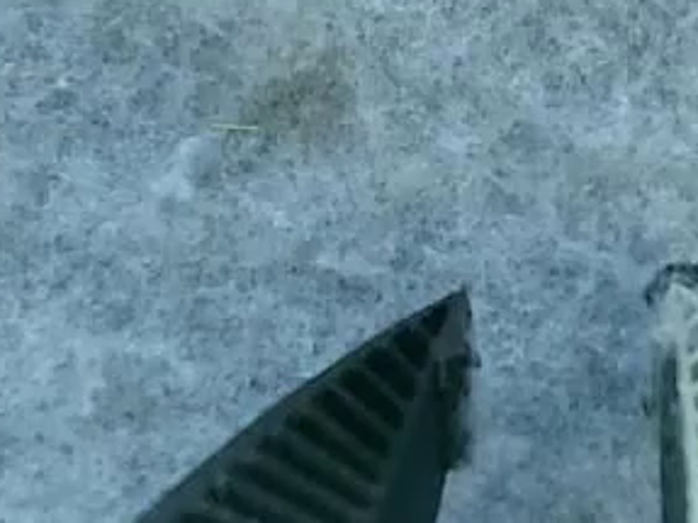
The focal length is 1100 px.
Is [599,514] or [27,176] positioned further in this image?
[27,176]

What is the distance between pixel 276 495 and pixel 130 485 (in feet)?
0.177

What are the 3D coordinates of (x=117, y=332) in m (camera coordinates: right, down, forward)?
(-0.029, 0.009, 0.150)

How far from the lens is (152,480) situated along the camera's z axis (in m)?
0.149

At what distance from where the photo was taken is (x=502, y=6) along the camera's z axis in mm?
132

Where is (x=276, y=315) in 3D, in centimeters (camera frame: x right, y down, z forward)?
(-0.9, 0.7, 14.3)

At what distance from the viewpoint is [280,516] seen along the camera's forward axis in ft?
0.326

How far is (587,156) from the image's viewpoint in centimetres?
12.9

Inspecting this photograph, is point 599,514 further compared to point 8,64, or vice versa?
point 8,64

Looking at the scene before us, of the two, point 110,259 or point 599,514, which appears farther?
point 110,259

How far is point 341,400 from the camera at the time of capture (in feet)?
0.367

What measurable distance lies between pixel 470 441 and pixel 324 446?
0.033m

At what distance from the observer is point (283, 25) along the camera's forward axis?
14.2 cm

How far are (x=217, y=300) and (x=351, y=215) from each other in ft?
0.068

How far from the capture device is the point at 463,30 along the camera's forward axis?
13.4cm

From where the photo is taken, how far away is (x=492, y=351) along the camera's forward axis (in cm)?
13.4

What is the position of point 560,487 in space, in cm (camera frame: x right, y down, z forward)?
(2.5, 2.7, 13.1)

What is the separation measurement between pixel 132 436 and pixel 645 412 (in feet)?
0.216

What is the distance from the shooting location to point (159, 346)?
14.8 centimetres

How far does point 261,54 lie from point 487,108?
3.1cm

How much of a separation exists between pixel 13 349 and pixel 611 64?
0.087 m
